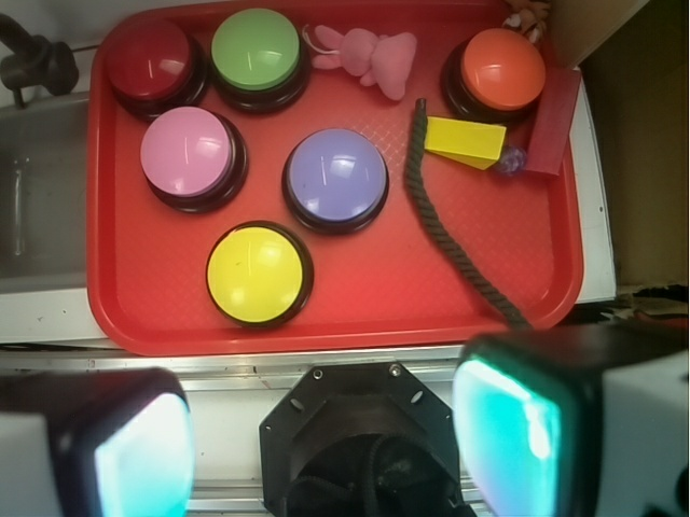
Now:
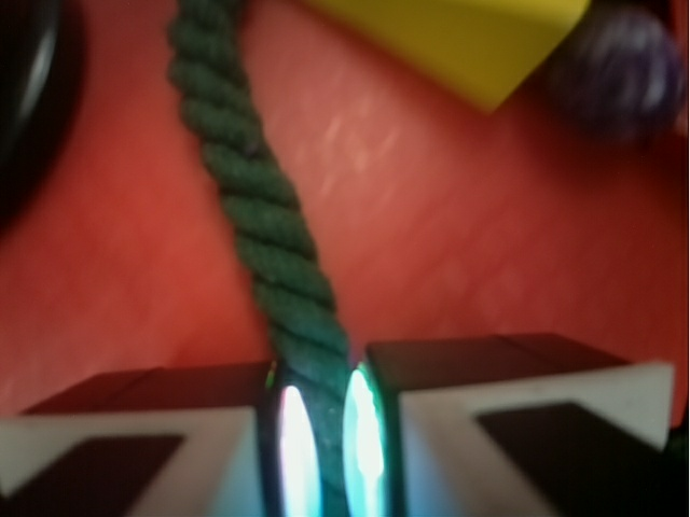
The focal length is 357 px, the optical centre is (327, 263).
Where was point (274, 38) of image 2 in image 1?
[423, 169]
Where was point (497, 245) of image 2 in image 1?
[485, 210]
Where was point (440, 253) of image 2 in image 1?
[472, 215]
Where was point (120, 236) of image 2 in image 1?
[397, 222]
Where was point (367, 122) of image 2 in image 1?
[449, 186]
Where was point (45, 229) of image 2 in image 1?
[379, 224]
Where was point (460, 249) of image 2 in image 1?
[476, 213]
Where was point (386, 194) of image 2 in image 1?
[456, 203]
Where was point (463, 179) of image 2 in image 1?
[474, 196]
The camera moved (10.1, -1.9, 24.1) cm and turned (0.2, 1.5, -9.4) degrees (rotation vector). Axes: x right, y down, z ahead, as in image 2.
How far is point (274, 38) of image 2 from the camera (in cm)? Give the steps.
In image 1: (423, 169)
Lens distortion: too large to triangulate
Estimated depth ≈ 7.6 cm
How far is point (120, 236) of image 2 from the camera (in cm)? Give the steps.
In image 1: (397, 222)
Lens distortion: small
Without the rotation = (397, 222) rotated by (-0.2, -1.5, 9.4) degrees = (393, 235)
Shift in x = 393 − 120 = 273 px
Pixels from centre = 393 − 327 = 66 px
Depth = (focal length × move right − pixels from centre × move ahead) / shift = (357 × 10.1 − 66 × 24.1) / 273 = (3605.7 − 1590.6) / 273 = 2015.1 / 273 = 7.4 cm
